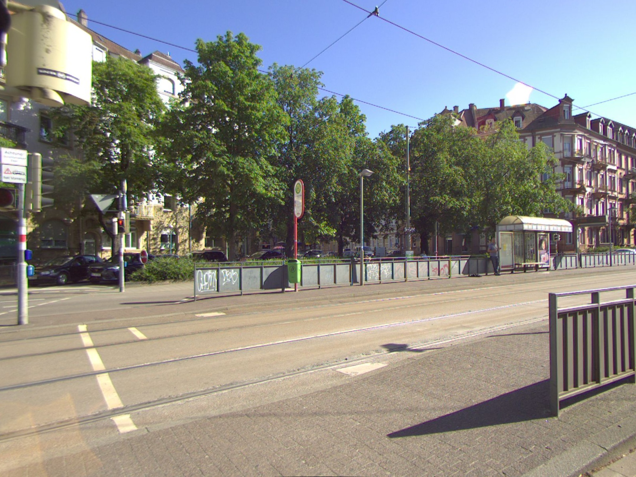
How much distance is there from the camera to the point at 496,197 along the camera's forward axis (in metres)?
31.5

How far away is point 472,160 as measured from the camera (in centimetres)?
3356

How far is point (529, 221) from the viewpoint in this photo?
1913 cm

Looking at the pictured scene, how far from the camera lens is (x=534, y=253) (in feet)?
71.9

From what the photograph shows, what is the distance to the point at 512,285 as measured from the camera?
14.3 metres

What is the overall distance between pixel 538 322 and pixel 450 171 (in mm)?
26417

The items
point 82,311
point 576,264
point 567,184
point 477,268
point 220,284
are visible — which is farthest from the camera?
point 567,184

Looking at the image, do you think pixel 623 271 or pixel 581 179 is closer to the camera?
pixel 623 271

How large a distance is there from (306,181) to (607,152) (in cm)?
5312

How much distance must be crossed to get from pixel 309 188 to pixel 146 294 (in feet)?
38.5

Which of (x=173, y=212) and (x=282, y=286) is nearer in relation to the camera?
(x=282, y=286)

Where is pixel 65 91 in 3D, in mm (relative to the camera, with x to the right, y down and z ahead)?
(-1365, -764, 2140)

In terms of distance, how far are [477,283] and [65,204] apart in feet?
93.0

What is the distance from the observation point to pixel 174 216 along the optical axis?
123 ft

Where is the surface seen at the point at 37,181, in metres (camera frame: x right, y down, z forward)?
(-5.75, -1.13, 8.12)

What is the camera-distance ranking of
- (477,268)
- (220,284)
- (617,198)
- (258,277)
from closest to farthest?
1. (220,284)
2. (258,277)
3. (477,268)
4. (617,198)

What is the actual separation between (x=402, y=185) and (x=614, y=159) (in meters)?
46.6

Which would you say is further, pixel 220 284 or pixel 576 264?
pixel 576 264

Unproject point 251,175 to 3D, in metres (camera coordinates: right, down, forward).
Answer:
(-3.48, -3.19, 20.73)

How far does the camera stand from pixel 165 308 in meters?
9.12

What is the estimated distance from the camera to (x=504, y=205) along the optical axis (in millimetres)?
31957

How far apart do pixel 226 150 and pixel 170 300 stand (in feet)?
35.8

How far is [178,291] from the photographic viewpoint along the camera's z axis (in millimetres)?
14054
